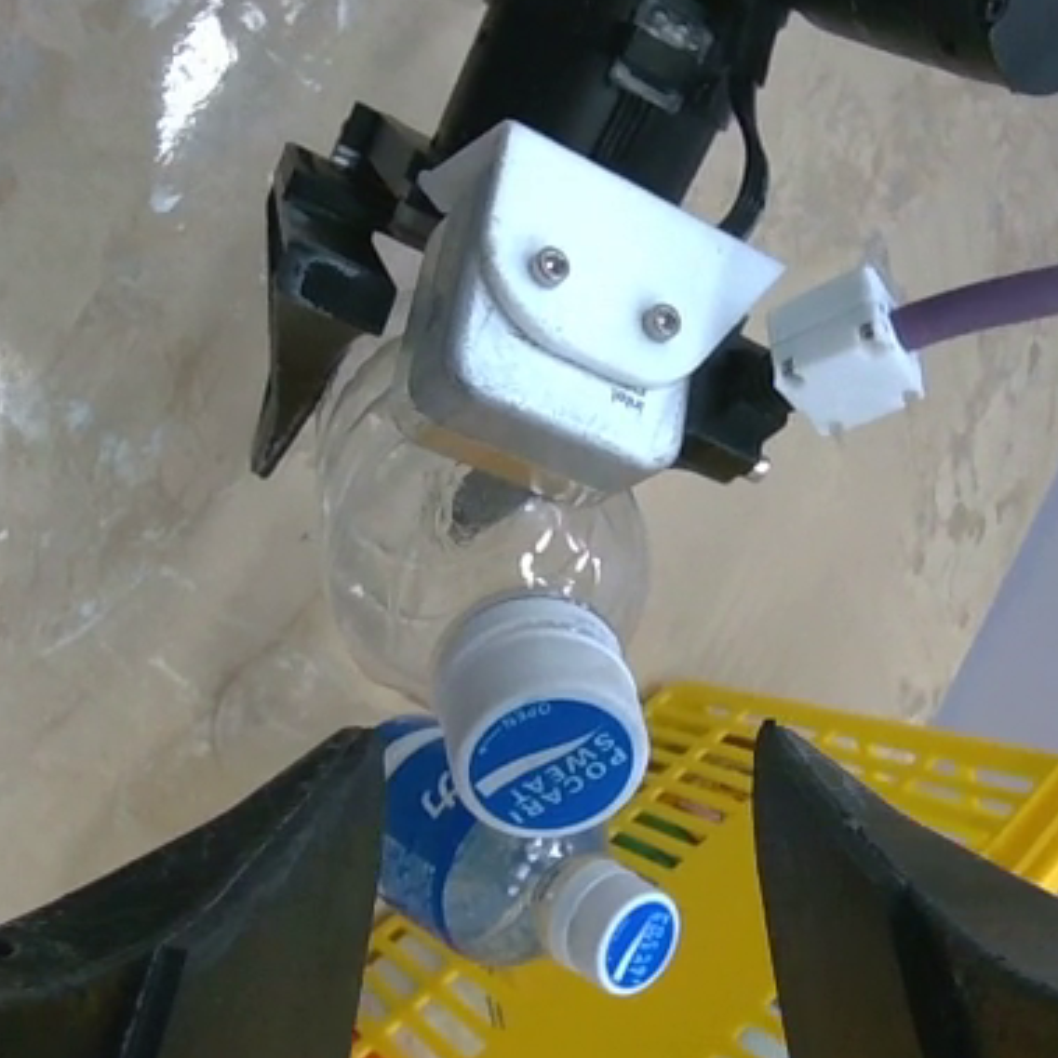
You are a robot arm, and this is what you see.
Looking at the gripper camera image, is the cap at (537,699) wider than 0.01 m? (yes/no) Yes
Relative to the bottle at (487,595), how far left/right, up/down and forward/back is the cap at (537,699), using the camera's directions? No need to be exact. 0.01 m right, 0.02 m down, 0.03 m back
